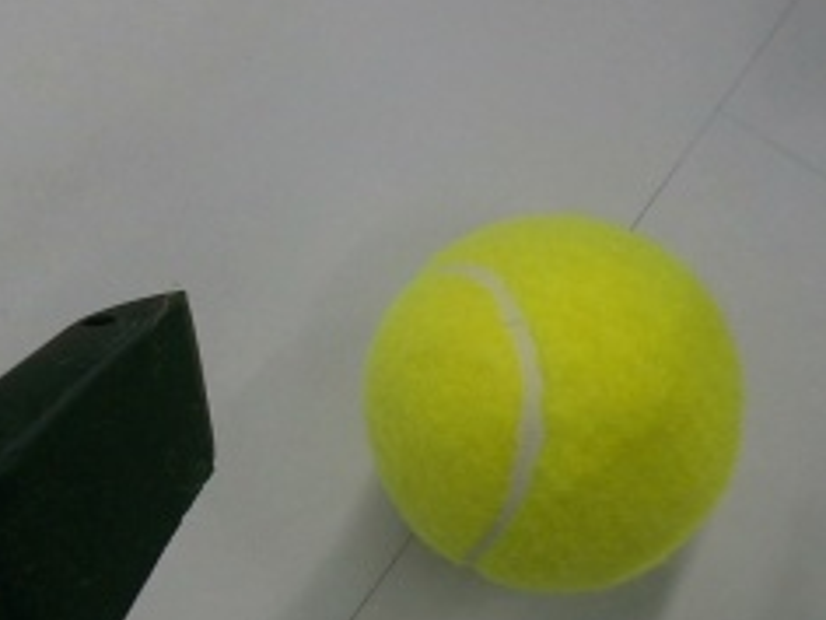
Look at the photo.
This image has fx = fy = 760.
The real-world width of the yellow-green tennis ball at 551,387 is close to 6 centimeters.
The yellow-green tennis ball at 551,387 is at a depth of 11 centimeters.
